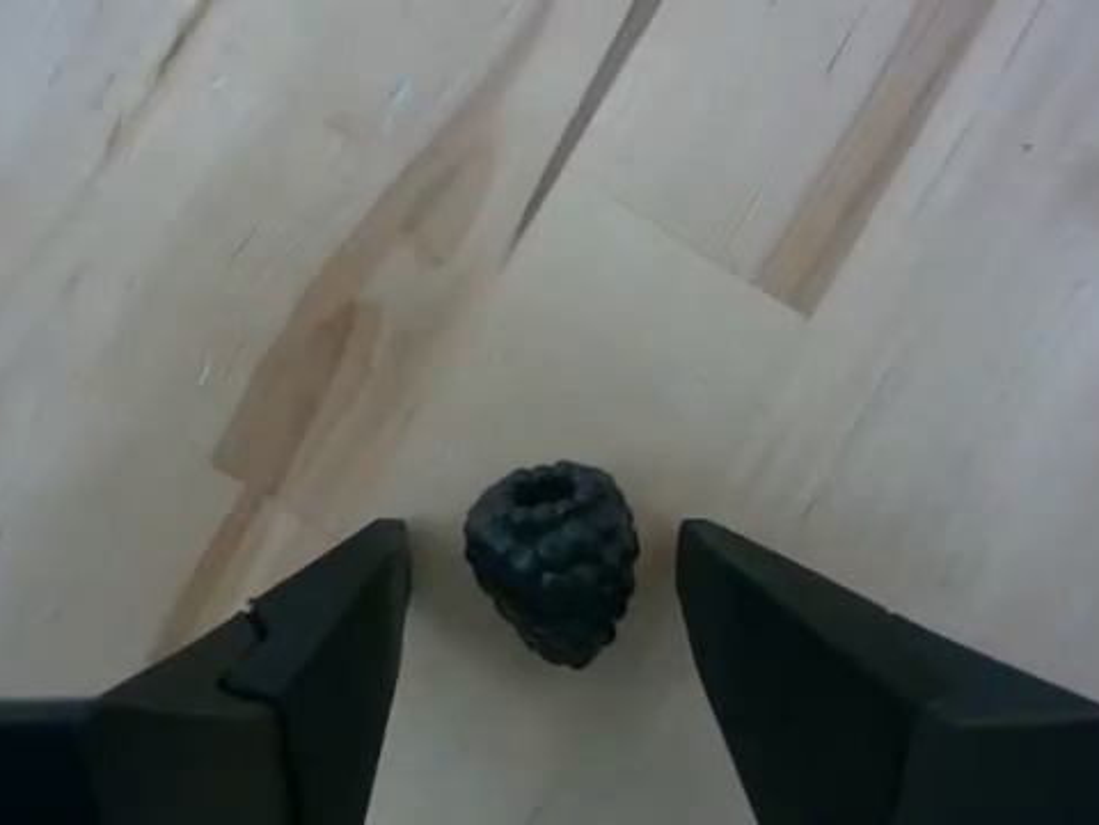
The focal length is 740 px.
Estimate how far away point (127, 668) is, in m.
0.11
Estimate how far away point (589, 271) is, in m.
0.11
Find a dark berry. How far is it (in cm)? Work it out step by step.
Location: (548, 525)
Opposite edges: (506, 478), (614, 626)
Span in pixels = √((614 − 506)² + (626 − 478)²) = 183 px
True span ≈ 2.4 cm
Depth = focal length × true span / span in pixels = 740 × 2.4 / 183 = 9.7 cm
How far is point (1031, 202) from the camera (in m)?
0.12
